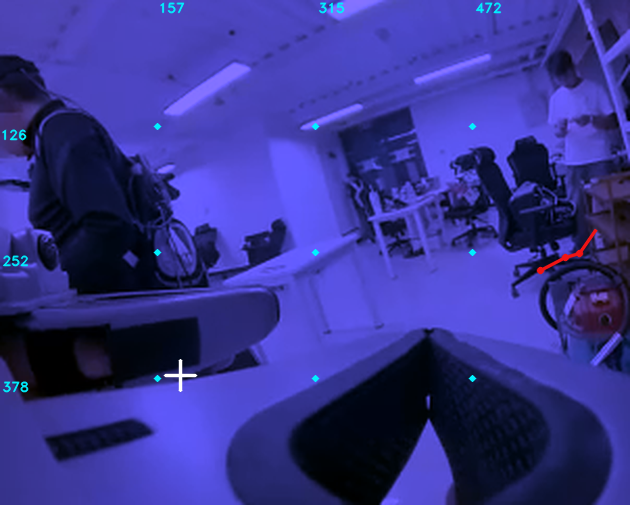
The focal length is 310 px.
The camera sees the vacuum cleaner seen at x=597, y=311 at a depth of 2.7 ft.
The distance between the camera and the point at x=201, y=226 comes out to 20.2 ft.
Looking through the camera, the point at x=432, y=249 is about 13.6 ft away.
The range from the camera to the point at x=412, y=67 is 13.5 ft.
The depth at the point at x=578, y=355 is 3.1 ft.
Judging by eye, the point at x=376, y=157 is 16.9 ft from the camera.
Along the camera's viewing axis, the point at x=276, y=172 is 16.8 ft out.
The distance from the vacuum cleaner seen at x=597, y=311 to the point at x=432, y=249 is 11.1 ft.
